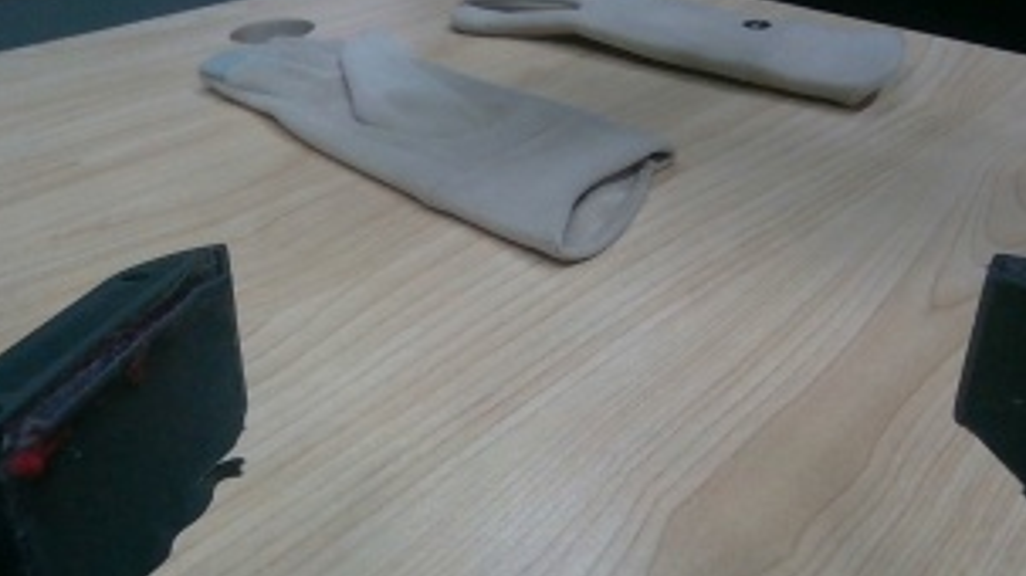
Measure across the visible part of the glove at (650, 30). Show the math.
Physical span ≈ 23.8 cm
Edge pixels: (465, 0), (892, 71)
Apparent span = √((892 - 465)² + (71 - 0)²) = 433 px
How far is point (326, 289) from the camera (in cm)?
22.4
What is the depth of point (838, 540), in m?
0.148
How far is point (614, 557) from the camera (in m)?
0.147
